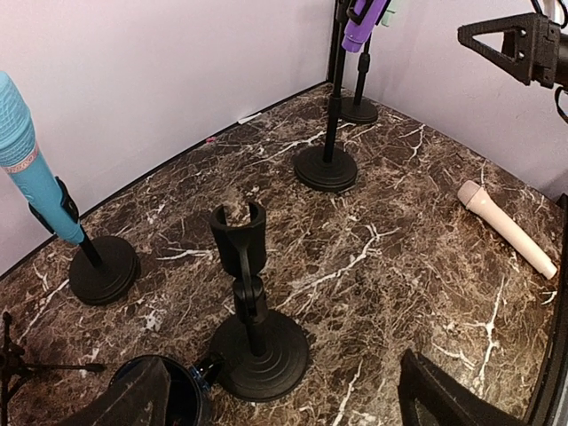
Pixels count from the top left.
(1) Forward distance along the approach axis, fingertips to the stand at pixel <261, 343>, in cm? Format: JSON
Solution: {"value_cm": 14.3}
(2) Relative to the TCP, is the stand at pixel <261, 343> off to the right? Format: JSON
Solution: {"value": false}
